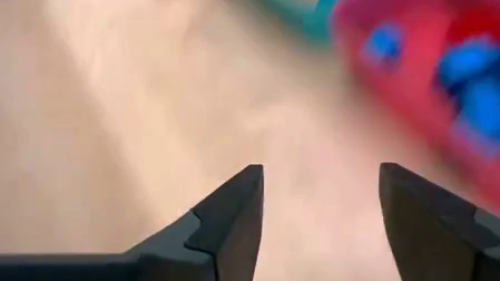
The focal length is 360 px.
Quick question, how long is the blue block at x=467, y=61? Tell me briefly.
That's around 4.7 cm.
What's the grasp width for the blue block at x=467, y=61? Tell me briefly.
Roughly 2.6 cm.
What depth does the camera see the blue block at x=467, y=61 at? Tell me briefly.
Depth: 24.7 cm.
